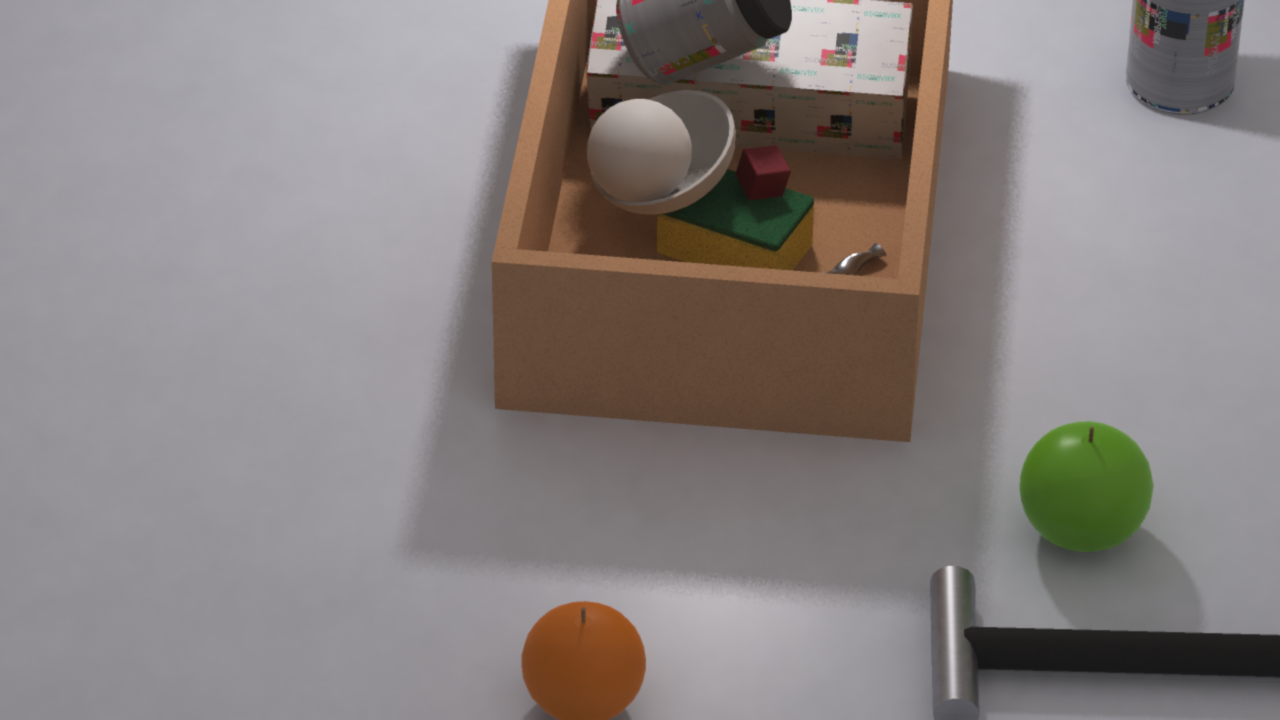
i need the depth for the cube at (763,172) Answer: 9.4 ft
Tell me the distance from the camera to the surface at (1121,660). Answer: 8.6 ft
What's the z-distance of the sponge at (739,228) from the camera? Answer: 9.4 ft
Find the distance between the ball at (639,151) and the camera. Answer: 9.3 ft
Depth of the surface at (203,661) from the viewer? Answer: 8.6 ft
How far is the surface at (756,261) from me, looking through this camera? Answer: 9.4 ft
